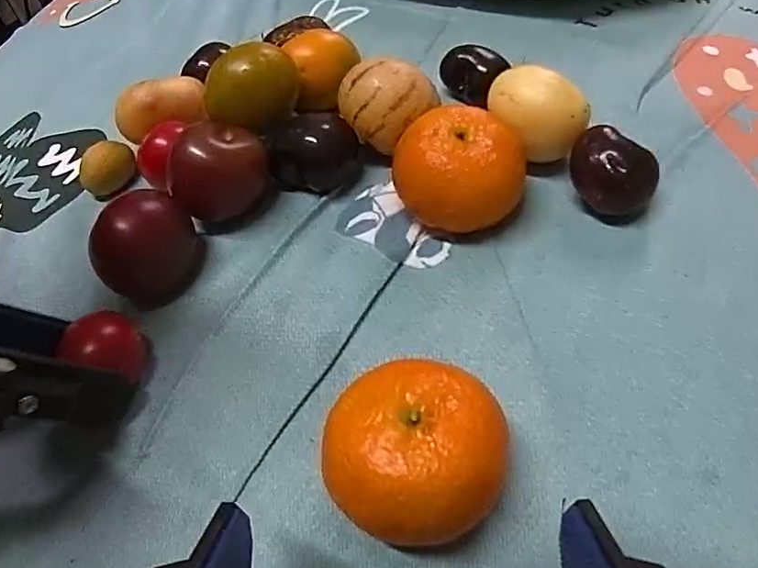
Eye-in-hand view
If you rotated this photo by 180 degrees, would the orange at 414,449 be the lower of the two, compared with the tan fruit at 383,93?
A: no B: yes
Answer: A
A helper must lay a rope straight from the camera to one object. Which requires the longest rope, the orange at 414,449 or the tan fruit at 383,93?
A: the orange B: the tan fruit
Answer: B
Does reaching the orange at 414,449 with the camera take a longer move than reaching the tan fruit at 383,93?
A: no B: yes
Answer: A
